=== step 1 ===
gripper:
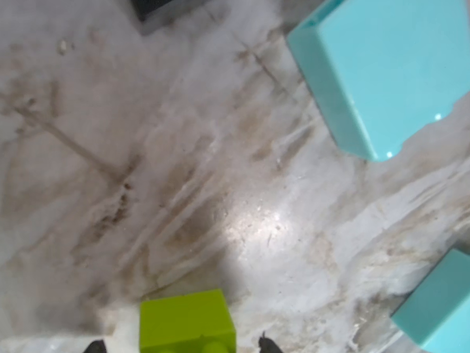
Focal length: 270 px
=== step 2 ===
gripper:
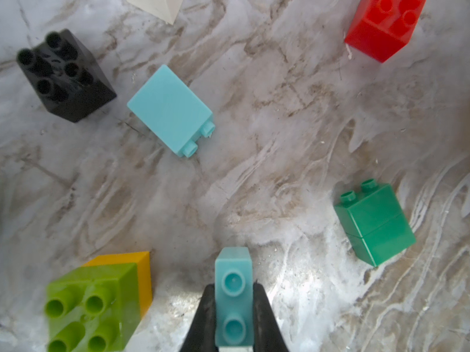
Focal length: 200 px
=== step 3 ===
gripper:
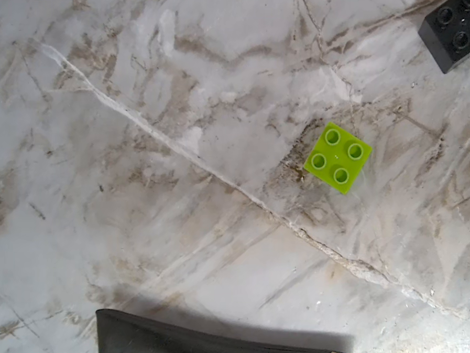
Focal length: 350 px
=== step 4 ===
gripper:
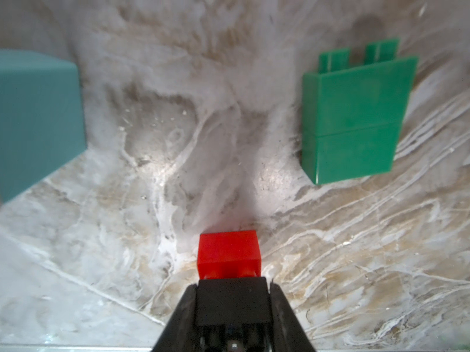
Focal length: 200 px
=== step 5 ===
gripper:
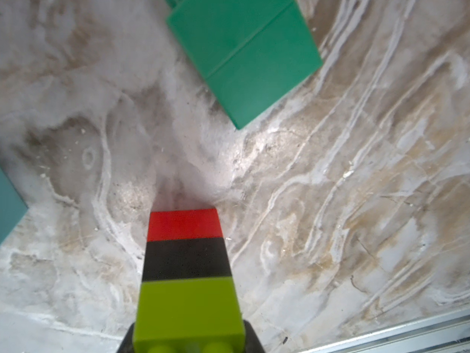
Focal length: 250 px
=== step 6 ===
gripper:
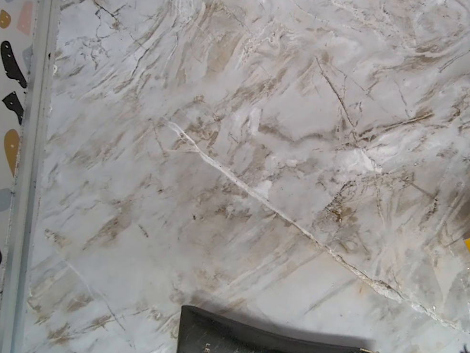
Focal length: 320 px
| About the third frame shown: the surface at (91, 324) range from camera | 11 in |
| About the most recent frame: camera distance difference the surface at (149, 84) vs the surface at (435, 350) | 6 in |
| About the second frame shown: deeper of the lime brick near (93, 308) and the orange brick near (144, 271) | the orange brick |
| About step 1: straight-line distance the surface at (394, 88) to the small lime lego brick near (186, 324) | 3 in |
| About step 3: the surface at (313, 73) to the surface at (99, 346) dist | 9 in |
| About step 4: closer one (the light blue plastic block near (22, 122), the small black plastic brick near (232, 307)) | the light blue plastic block |
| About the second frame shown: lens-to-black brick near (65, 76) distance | 4 in |
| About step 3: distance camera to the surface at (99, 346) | 10 in |
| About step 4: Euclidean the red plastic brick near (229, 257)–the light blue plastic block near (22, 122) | 3 in |
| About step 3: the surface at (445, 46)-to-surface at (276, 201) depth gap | 2 in |
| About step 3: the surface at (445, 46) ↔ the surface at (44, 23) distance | 11 in |
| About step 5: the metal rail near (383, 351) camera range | 8 in |
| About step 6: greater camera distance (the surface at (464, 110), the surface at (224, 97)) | the surface at (224, 97) |
